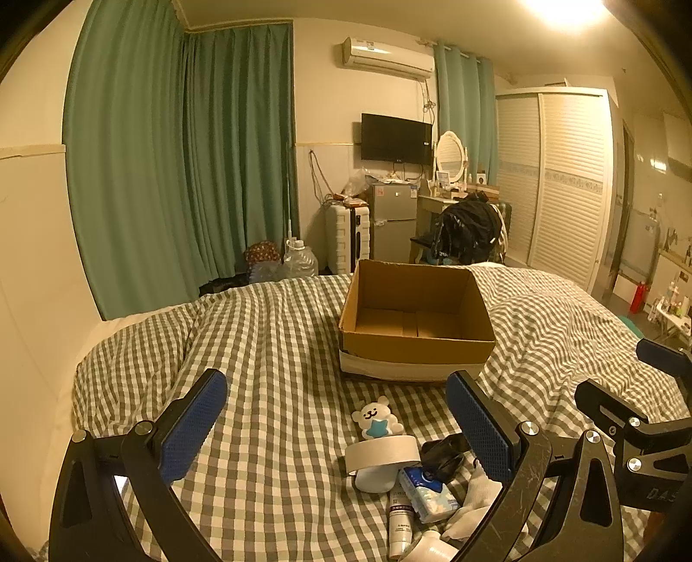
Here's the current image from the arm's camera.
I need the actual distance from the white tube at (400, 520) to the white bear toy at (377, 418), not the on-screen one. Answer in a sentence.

As the crow flies, the white tube at (400, 520) to the white bear toy at (377, 418) is 5.0in.

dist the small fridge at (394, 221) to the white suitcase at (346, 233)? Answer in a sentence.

The direct distance between the small fridge at (394, 221) and the white suitcase at (346, 233) works out to 16.4in.

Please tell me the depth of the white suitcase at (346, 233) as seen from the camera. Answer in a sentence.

The white suitcase at (346, 233) is at a depth of 75.1in.

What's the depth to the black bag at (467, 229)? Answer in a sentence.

Along the camera's viewing axis, the black bag at (467, 229) is 53.4in out.

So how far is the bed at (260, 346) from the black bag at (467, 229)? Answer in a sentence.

A straight line from the bed at (260, 346) to the black bag at (467, 229) would be 54.3in long.

